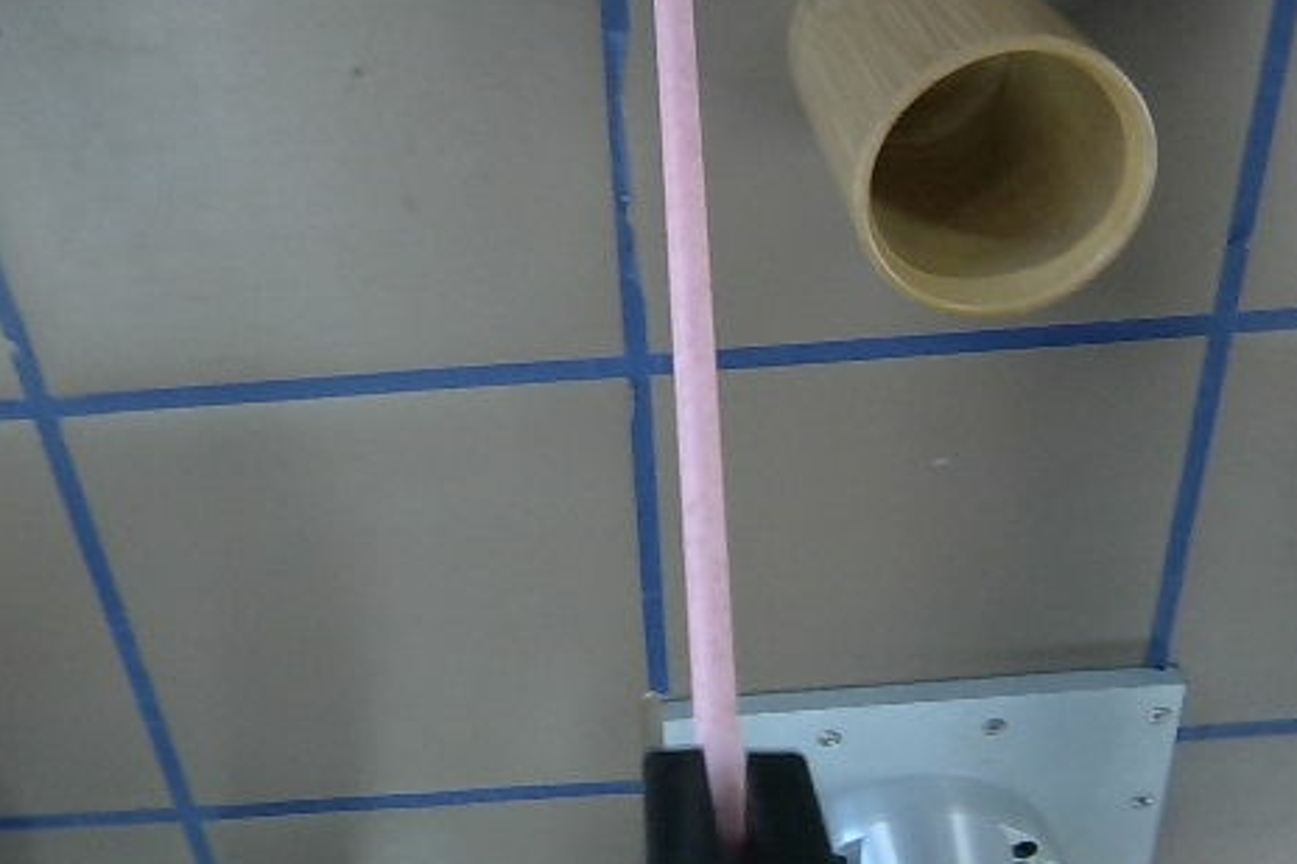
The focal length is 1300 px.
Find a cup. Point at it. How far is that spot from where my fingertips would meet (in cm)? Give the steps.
Where the fingertips would meet: pixel (724, 831), depth ≈ 16.0 cm
Cup: pixel (988, 141), depth ≈ 44.4 cm
Ahead = object depth − fingertip depth = 44.4 − 16.0 = 28.4 cm
Right of the fingertips ≈ 11.1 cm
Down from the fingertips ≈ -13.4 cm
Total distance = √(ahead² + right² + down²) = √(28.4² + 11.1² + (-13.4)²) = 33.3 cm
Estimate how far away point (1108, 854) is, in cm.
68.2
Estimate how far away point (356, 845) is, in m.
0.67
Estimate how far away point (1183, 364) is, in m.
0.54
